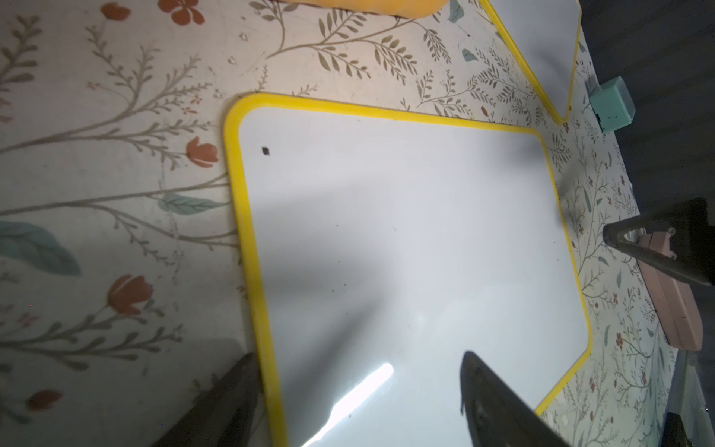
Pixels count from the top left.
**Question:** I need to point straight at the whiteboard at x=408, y=259. How much left/right, how much up/down? A rough figure will do. Write numbers in words.
**Answer:** one inch right, zero inches up

**Question:** Move the end effector until it points at the floral table cover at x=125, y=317 — how far in each direction, sideways and vertical? A rough figure will do. Write numbers in words.
**Answer:** three inches left, one inch up

